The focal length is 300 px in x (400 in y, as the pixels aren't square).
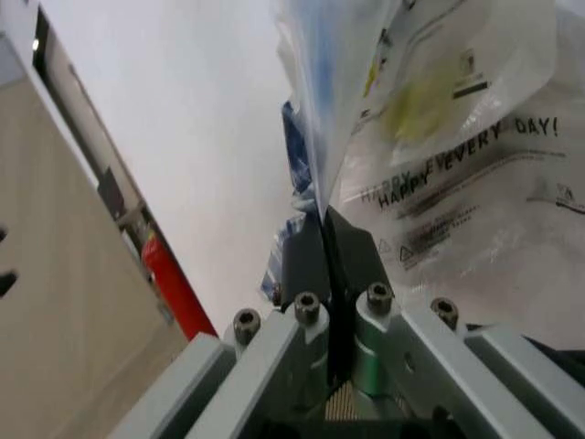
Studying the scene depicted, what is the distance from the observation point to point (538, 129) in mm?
268

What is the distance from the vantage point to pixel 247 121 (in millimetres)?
537

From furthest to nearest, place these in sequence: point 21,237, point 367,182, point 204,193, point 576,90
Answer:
1. point 21,237
2. point 204,193
3. point 367,182
4. point 576,90

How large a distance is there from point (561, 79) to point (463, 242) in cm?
16.1

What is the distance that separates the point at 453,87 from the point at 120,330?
220.5 cm

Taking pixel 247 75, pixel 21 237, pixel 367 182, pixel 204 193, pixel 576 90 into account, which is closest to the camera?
pixel 576 90

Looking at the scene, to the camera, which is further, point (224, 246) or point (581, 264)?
point (224, 246)

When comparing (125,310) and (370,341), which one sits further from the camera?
(125,310)

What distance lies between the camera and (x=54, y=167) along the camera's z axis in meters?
1.839

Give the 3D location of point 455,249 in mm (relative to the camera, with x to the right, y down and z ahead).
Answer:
(204, 27, 360)

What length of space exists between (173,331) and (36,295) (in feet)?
2.534

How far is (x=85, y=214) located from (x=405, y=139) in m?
2.160

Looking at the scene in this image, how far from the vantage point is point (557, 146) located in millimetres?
258

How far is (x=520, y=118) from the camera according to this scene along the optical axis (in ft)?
0.916

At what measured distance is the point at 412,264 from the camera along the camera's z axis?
0.386m

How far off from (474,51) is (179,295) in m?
0.931

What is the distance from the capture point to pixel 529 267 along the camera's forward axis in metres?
0.329

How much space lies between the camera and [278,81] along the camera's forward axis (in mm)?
468

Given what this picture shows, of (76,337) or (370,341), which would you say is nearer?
(370,341)

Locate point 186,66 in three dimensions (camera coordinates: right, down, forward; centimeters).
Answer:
(-20.0, -22.3, 57.4)

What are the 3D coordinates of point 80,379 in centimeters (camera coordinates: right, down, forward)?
(-126.3, 72.4, 177.7)

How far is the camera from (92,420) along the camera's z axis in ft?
5.119

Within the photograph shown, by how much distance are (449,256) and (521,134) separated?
0.420 ft
